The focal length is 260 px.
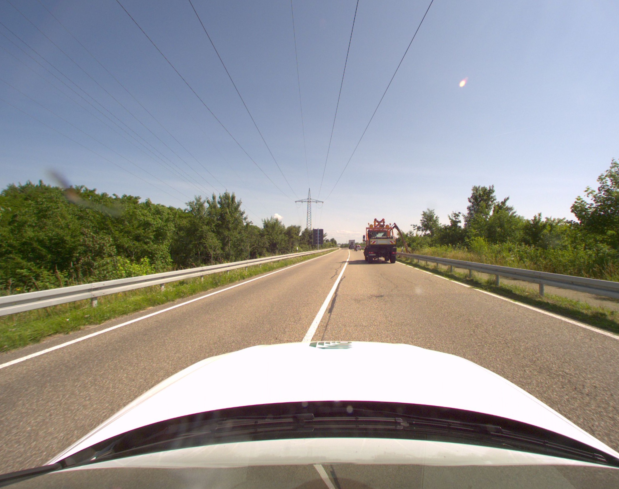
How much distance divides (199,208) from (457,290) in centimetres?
2248

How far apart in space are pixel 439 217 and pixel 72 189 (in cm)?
6109

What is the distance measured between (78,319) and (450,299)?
8.37 metres

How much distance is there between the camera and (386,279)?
11003mm

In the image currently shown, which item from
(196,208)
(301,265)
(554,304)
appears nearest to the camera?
(554,304)

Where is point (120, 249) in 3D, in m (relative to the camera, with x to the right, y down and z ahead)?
(-10.48, 0.29, 15.29)

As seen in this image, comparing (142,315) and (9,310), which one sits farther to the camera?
(142,315)

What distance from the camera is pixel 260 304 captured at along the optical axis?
6.79 metres

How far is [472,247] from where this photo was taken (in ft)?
59.9

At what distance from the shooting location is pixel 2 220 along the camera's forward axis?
26.8ft

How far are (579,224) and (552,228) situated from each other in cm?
516

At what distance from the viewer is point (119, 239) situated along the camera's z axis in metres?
14.9

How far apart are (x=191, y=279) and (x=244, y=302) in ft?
10.1

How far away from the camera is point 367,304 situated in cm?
664

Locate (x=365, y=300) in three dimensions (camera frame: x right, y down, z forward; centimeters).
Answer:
(158, 152, 714)

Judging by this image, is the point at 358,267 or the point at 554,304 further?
the point at 358,267

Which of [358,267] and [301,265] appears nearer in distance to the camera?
[358,267]

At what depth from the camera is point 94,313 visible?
5.60 metres

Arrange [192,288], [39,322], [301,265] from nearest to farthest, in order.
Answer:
[39,322] → [192,288] → [301,265]

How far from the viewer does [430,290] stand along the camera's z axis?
8.13 m

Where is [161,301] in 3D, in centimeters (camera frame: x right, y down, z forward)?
(-389, 148, 723)

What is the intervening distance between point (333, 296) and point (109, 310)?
5352mm

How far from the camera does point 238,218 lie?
91.5 feet
